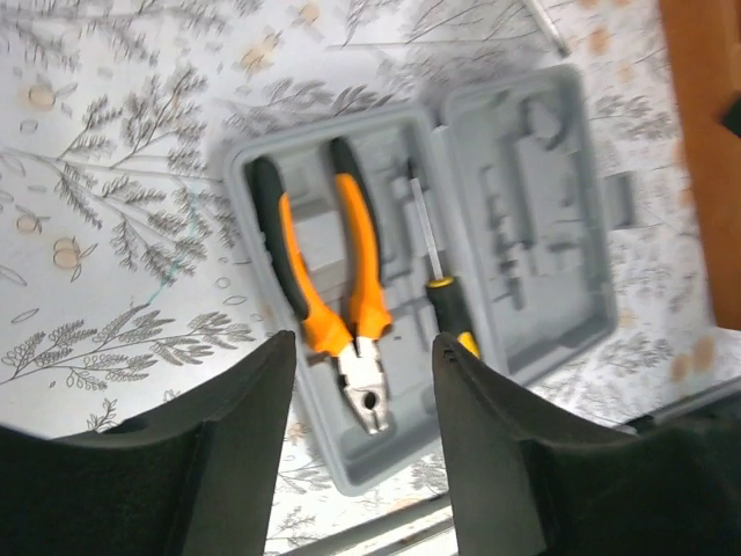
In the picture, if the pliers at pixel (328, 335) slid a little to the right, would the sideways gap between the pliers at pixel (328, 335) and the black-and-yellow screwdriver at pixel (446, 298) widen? No.
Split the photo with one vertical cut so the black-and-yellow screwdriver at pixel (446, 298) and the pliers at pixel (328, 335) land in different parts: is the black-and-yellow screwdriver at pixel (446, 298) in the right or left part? Right.
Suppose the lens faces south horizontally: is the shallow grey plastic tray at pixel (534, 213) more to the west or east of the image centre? West.
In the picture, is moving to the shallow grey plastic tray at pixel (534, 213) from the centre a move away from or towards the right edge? Towards.
